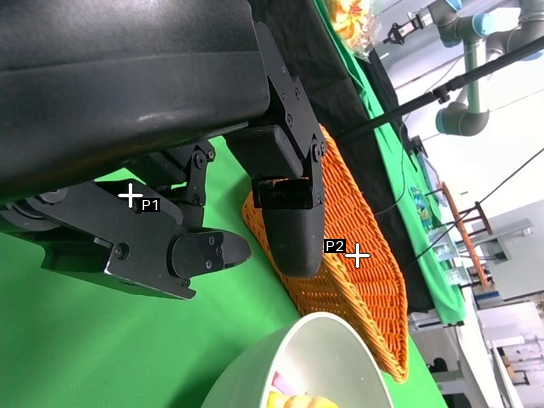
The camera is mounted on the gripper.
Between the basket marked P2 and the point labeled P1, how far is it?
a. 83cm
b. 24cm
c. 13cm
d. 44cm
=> d
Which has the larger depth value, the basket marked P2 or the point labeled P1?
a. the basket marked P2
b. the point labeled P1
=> a
